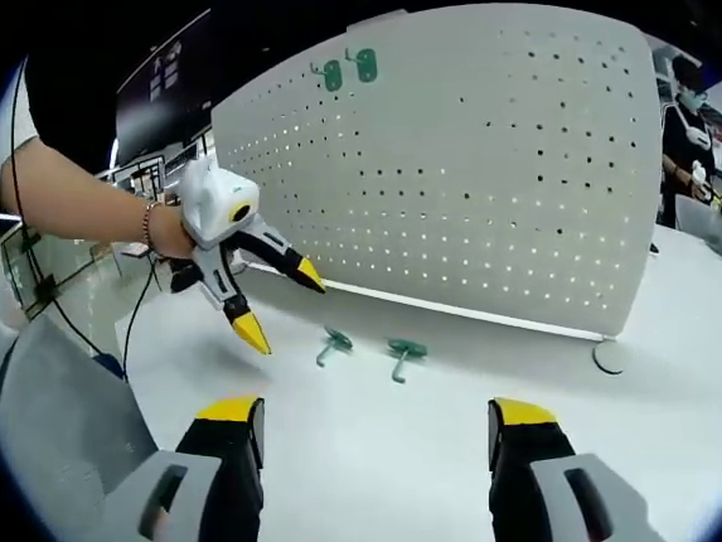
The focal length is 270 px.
What is the distance between the camera and pixel (440, 73)? I need it in millimeters. No need to be exact. 210 millimetres
Work out how far pixel (248, 401) is from the camera's viewpoint. I need it in millimeters. No need to be exact. 94 millimetres
What depth would a depth sensor at the camera report for pixel (305, 377)? I need it in millimeters. No need to be exact. 266 millimetres
How much distance lies between pixel (440, 73) and pixel (410, 293), point to point? I need it in millimeters. No need to be exact. 277 millimetres
What's the distance to pixel (547, 398) from the camera position? I need it in millimeters. No need to be exact. 184 millimetres
Say whether pixel (202, 343) sits closer to the lens than pixel (587, 387) does. Yes or no? no
